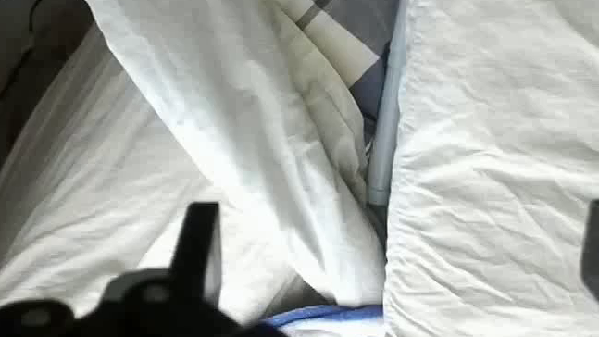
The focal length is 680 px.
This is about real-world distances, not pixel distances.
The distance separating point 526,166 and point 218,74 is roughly 27.1 cm.
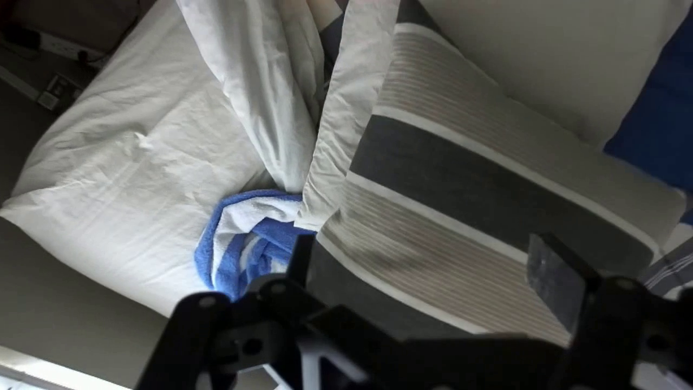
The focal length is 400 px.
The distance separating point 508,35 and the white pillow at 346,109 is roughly 21.3 cm.
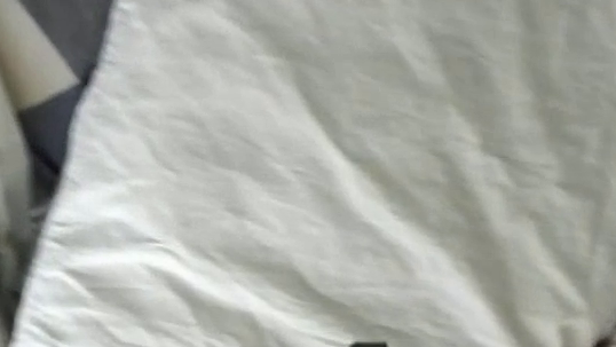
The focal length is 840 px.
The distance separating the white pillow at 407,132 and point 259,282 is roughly 13.0 cm.
